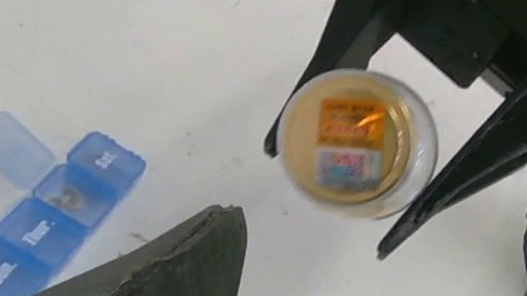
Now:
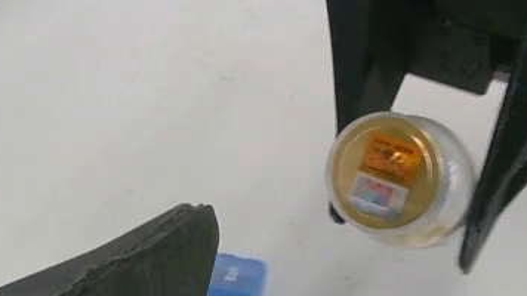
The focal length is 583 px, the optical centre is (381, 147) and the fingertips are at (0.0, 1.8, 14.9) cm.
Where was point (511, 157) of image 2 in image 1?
[486, 163]
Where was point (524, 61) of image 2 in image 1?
out of view
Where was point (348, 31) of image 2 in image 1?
out of view
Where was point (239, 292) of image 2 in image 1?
[106, 182]
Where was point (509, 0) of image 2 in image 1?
out of view
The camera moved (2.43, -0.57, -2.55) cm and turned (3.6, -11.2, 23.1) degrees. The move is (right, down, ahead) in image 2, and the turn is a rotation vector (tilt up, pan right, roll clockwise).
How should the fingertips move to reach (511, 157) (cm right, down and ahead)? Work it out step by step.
Same point in image 1: (486, 163)
Lens distortion: small
Without the rotation = (486, 163) rotated by (-3.6, 11.2, -23.1) degrees = (612, 132)
Parallax in x = 612 − 511 = 101 px
Pixels from centre = 612 − 381 = 231 px
Depth = (focal length × move right − pixels from centre × move ahead) ÷ parallax = (583 × 2.43 − 231 × (-2.55)) ÷ 101 = (1416.69 − (-589.05)) ÷ 101 = 2005.74 ÷ 101 = 19.9 cm
Right of the camera = (x − centre x) × depth ÷ focal length = (511 − 381) × 19.9 ÷ 583 = 4.4 cm
Down from the camera = (y − centre y) × depth ÷ focal length = (157 − 147) × 19.9 ÷ 583 = 0.3 cm
From the fingertips = (right, down, depth) − fingertips = (4.4, 0.3, 19.9) − (0.0, 1.8, 14.9) = (4.4, -1.5, 5.0) cm
If I closed now, would that point be between the fingertips? no
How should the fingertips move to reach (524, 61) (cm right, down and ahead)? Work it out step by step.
Same point in image 1: out of view, so can't triangulate
Depth by eye ≈ 19.2 cm
Right of the camera = (x − centre x) × depth ÷ focal length = (524 − 381) × 19.2 ÷ 583 = 4.7 cm
Down from the camera = (y − centre y) × depth ÷ focal length = (61 − 147) × 19.2 ÷ 583 = -2.8 cm
From the fingertips = (right, down, depth) − fingertips = (4.7, -2.8, 19.2) − (0.0, 1.8, 14.9) = (4.7, -4.6, 4.3) cm
If I closed now, would that point be between the fingertips? no
